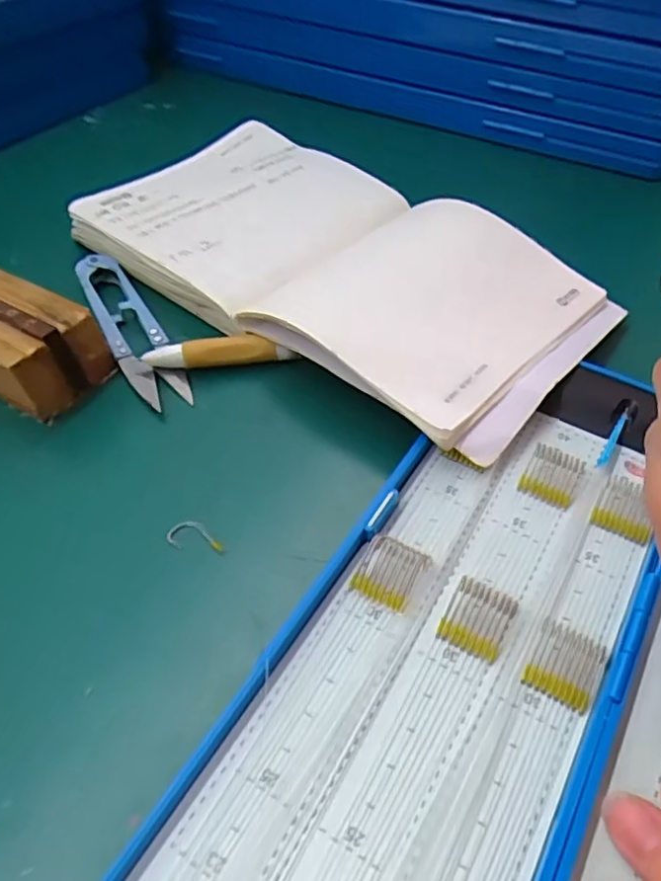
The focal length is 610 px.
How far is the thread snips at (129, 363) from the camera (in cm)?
26.6
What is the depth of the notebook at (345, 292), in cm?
28.1
